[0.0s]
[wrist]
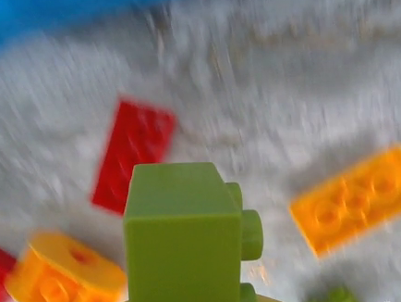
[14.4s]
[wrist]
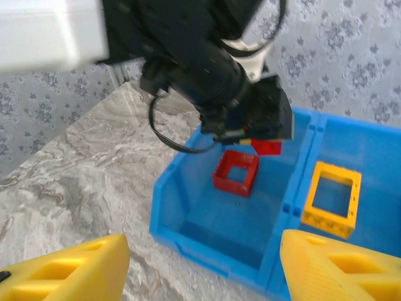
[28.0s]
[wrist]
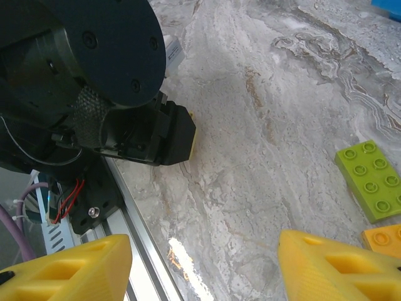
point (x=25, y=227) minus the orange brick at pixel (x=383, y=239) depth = 15.8 cm.
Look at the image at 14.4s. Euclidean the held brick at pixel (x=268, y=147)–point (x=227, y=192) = 12.4 cm.
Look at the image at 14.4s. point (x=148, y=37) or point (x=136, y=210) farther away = Point (x=136, y=210).
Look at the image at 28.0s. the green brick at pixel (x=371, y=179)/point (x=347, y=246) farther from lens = The green brick at pixel (x=371, y=179).
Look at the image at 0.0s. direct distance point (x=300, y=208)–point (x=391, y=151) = 5.3 cm.
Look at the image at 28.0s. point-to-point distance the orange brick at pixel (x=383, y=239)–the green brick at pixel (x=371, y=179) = 4.7 cm.
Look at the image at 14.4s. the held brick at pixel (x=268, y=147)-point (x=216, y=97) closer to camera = Point (x=216, y=97).
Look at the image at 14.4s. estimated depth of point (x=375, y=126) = 31.8 cm.
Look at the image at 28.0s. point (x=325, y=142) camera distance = 24.6 cm.
